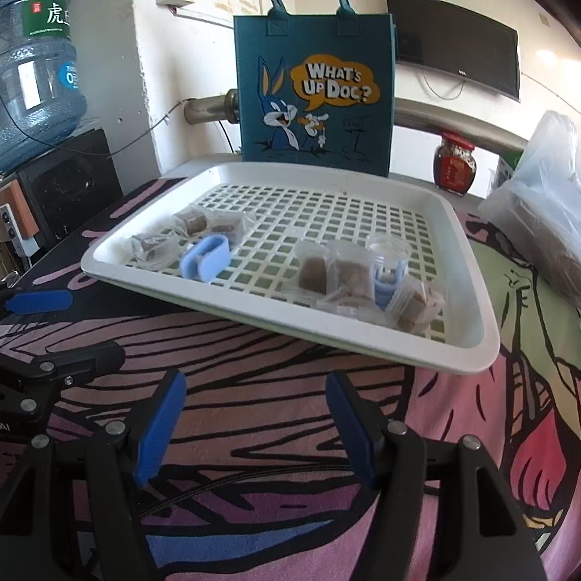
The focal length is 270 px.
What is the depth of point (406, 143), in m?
1.140
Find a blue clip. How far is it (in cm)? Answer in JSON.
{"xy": [208, 257], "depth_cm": 18.9}
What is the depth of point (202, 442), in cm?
12.7
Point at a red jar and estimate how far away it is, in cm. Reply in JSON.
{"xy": [454, 162], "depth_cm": 32.3}
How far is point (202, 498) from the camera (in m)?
0.105
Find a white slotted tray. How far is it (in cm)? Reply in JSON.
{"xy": [320, 204], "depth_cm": 28.4}
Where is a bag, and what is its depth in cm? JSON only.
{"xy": [315, 79], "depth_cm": 31.7}
